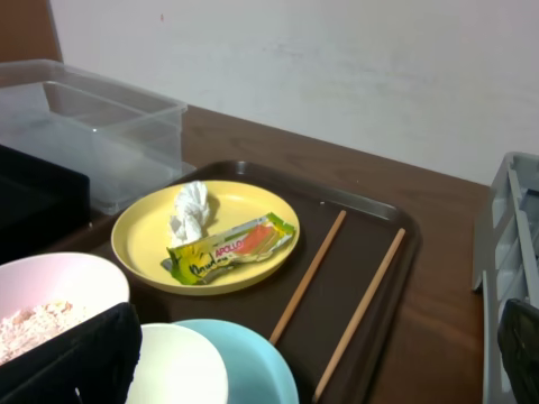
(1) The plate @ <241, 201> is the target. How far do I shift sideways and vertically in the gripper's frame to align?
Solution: In the gripper's frame, pointing the fingers straight at the plate @ <241, 201> calls for a shift of 8.7 centimeters to the left and 11.4 centimeters down.
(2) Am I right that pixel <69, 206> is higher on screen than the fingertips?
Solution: Yes.
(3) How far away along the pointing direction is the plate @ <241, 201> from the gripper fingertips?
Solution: Approx. 33.0 centimeters.
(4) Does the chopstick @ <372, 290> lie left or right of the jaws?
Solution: From what I can see, right.
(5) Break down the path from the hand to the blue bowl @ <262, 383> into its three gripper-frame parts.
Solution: 2.9 centimeters to the left, 11.1 centimeters down and 7.4 centimeters forward.
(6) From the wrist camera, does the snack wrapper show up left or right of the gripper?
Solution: Left, no doubt.
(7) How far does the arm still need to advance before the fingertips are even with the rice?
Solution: Estimated 12.0 centimeters.
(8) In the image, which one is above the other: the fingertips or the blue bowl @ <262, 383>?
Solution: The fingertips appear above the blue bowl @ <262, 383> in the image.
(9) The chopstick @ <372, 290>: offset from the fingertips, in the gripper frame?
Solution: The gripper should go 5.5 centimeters to the right, 14.7 centimeters down and 20.5 centimeters forward.
